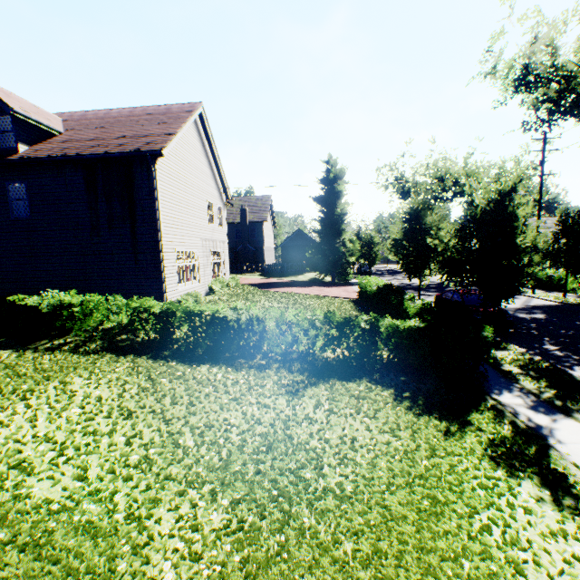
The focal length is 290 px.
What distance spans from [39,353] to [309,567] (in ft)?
30.5

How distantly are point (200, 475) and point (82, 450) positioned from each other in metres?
2.08

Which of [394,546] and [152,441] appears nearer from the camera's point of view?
[394,546]

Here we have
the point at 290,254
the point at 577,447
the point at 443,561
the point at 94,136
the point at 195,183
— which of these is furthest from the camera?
the point at 290,254

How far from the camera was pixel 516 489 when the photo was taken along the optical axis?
462 cm

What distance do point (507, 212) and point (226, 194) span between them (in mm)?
18158

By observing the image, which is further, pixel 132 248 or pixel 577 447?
pixel 132 248

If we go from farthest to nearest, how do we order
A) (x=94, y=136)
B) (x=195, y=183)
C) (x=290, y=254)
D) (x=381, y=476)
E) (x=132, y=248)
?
(x=290, y=254)
(x=195, y=183)
(x=94, y=136)
(x=132, y=248)
(x=381, y=476)

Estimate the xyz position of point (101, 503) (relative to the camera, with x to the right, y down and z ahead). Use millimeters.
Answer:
(-2414, 2740, 3723)

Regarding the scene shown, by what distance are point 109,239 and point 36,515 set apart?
39.5ft

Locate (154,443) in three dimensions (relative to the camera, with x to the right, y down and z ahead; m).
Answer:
(-2.28, 2.59, 4.89)

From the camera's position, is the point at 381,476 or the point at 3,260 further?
the point at 3,260

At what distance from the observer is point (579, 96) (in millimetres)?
22391

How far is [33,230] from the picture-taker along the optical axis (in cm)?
1344

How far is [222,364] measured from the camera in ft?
27.5

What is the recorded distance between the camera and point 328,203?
3262cm

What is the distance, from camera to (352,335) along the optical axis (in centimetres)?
897

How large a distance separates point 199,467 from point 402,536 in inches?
116

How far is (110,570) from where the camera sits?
3006 mm

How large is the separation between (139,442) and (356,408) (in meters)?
4.43

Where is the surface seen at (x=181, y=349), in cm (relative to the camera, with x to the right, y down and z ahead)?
(-352, 193, 942)

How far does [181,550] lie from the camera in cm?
320

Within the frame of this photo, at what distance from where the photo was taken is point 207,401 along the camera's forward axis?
21.0ft
